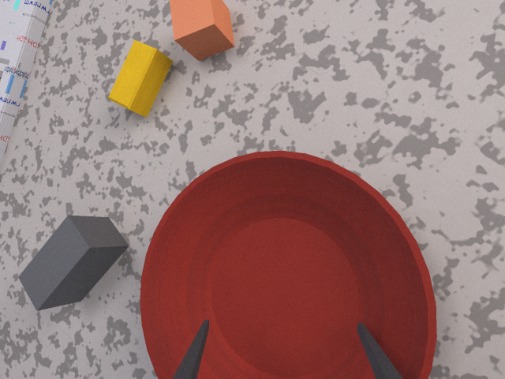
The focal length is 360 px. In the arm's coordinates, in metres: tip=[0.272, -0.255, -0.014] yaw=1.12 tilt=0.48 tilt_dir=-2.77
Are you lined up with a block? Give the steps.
Block: at (72, 261)
Where the gripper would land: (294, 316)
Gap right in the image ≈ -0.120 m
Gap up in the image ≈ 0.023 m
Image right, in the arm's axes = (cos(yaw), sin(yaw)) = (cos(1.12), sin(1.12)) = (0.436, 0.900)
Image up, in the arm's axes = (-sin(yaw), cos(yaw)) = (-0.900, 0.436)
Move = gap right × image right + gap up × image up = -0.120 × (0.436, 0.900) + 0.023 × (-0.900, 0.436) = (-0.073, -0.098) m
Target = tip + move = (0.272, -0.255) + (-0.073, -0.098) = (0.199, -0.353) m
Distance to move = √((-0.073)² + (-0.098)²) = 0.122 m
Lined up (within 0.02 m)? 0.122 ≥ 0.02, so no
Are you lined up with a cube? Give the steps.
Cube: at (202, 27)
Where the gripper would land: (294, 316)
Gap right in the image ≈ -0.046 m
Gap up in the image ≈ 0.150 m
Image right, in the arm's axes = (cos(yaw), sin(yaw)) = (cos(1.12), sin(1.12)) = (0.436, 0.900)
Image up, in the arm's axes = (-sin(yaw), cos(yaw)) = (-0.900, 0.436)
Move = gap right × image right + gap up × image up = -0.046 × (0.436, 0.900) + 0.150 × (-0.900, 0.436) = (-0.155, 0.024) m
Target = tip + move = (0.272, -0.255) + (-0.155, 0.024) = (0.117, -0.231) m
Distance to move = √((-0.155)² + 0.024²) = 0.157 m
Lined up (within 0.02 m)? 0.157 ≥ 0.02, so no
